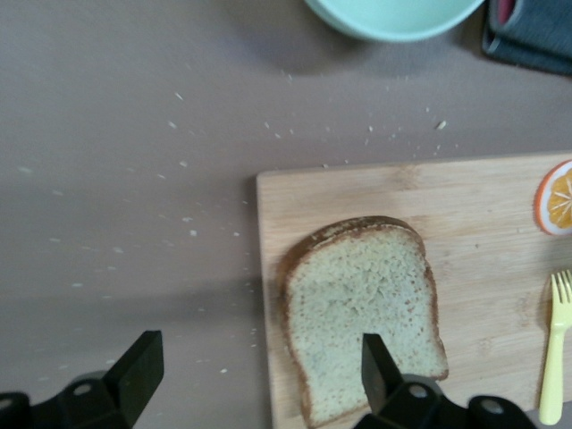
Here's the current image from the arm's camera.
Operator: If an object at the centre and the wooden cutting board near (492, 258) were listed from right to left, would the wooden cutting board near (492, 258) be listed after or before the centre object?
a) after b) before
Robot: b
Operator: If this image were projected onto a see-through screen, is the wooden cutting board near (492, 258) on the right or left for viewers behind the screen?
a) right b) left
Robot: b
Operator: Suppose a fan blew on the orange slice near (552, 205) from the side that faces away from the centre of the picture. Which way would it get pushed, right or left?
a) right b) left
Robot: b
